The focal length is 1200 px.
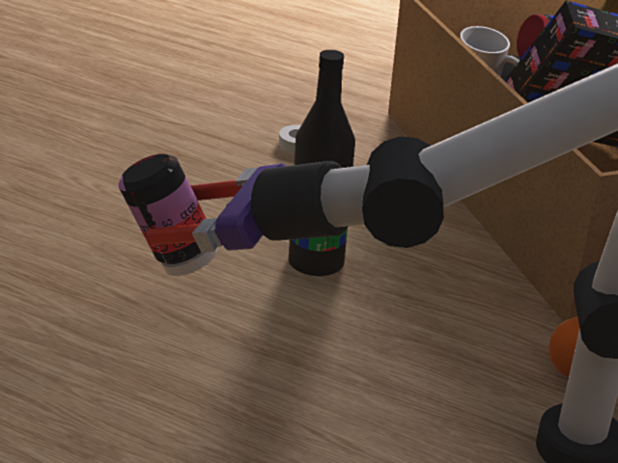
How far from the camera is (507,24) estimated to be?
1.970 m

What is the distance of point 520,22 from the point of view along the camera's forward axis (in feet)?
6.486

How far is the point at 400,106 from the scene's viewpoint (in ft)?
6.368

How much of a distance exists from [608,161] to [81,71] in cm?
89.4

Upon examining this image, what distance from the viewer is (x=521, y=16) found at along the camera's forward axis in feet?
6.468

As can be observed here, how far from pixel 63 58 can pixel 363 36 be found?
1.836ft

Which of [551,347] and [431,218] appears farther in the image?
[551,347]

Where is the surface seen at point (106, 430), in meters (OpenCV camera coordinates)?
(-0.221, 0.218, 1.312)

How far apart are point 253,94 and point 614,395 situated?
96.2 centimetres

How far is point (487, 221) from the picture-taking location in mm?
1699

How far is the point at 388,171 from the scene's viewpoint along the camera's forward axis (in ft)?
3.375

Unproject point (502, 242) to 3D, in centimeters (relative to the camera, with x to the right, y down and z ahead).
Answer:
(26.8, 1.5, 166.3)

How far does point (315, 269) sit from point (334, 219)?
19.76 inches

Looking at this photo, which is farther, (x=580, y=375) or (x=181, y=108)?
(x=181, y=108)

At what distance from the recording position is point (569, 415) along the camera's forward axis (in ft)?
4.205

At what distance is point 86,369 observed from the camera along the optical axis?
1396mm

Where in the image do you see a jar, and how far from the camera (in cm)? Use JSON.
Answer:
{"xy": [164, 207], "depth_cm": 116.9}

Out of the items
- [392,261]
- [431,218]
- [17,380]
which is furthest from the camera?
[392,261]
